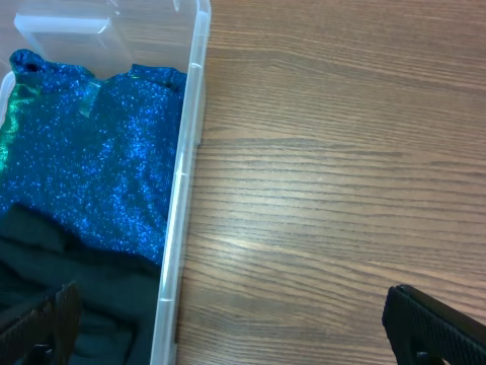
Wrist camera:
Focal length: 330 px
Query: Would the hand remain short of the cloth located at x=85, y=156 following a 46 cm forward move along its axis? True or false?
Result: false
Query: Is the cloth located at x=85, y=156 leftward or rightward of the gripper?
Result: left
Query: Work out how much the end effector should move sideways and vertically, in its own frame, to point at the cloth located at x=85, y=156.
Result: left by 13.6 cm and down by 3.3 cm
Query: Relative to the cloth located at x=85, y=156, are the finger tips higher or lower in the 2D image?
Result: lower
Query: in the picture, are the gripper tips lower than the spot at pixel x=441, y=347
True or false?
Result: false
